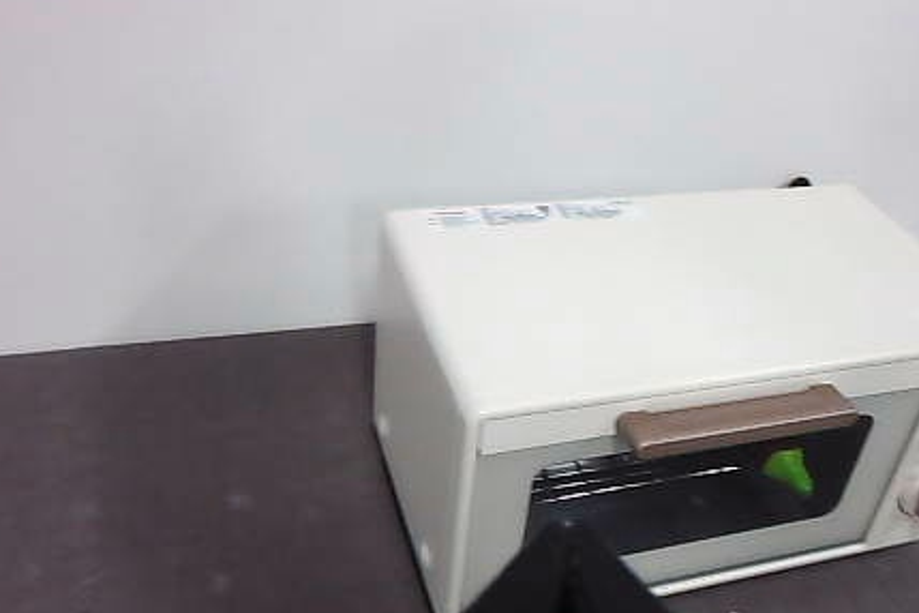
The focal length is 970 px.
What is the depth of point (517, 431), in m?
0.487
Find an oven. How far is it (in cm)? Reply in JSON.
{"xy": [697, 380], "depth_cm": 51.2}
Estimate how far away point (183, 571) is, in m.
0.627
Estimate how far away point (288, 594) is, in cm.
62.3
